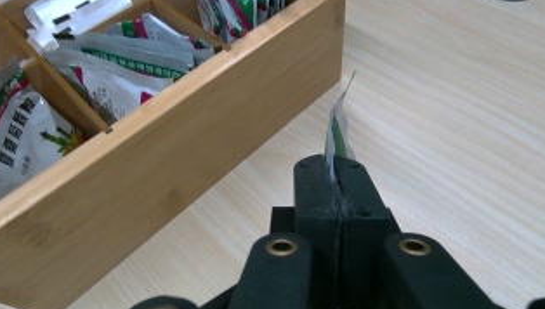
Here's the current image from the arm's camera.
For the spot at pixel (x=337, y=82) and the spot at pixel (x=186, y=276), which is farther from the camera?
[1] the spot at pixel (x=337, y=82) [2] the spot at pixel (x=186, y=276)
[1]
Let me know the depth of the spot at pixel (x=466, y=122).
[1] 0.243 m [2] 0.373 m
[1]
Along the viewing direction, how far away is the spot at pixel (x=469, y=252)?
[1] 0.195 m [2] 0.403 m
[1]
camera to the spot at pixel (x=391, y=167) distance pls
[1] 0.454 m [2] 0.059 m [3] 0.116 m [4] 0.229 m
[4]
